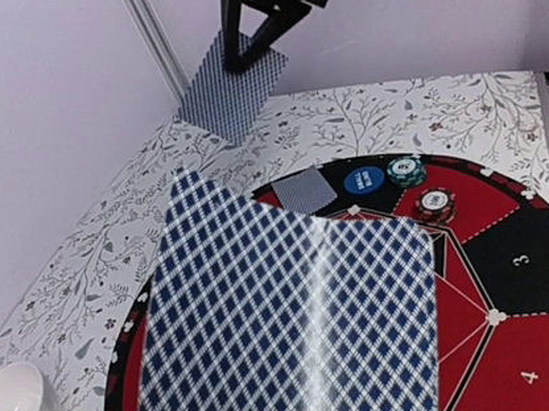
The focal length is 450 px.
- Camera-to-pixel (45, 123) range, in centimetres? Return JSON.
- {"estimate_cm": 66.7}
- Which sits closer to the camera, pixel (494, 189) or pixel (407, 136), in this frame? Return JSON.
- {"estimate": "pixel (494, 189)"}
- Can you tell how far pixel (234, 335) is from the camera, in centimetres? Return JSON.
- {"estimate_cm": 8.0}
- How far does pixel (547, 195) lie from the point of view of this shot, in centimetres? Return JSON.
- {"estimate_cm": 39.7}
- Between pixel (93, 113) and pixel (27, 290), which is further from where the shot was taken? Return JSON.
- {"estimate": "pixel (93, 113)"}
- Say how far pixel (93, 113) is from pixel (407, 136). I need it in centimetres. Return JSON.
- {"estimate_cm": 53.9}
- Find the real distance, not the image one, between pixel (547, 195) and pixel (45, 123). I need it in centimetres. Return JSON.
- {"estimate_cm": 71.5}
